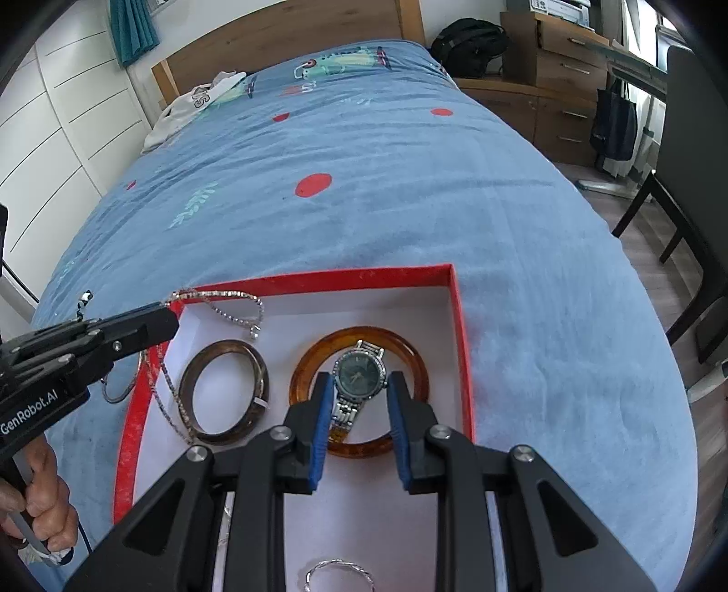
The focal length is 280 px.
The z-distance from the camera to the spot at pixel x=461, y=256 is 18.9 cm.
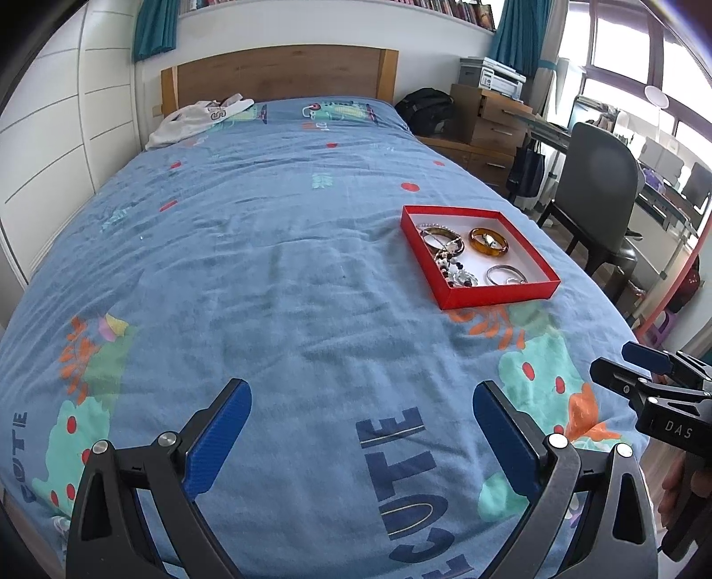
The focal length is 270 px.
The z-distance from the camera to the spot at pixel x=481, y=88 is 122.1 cm.
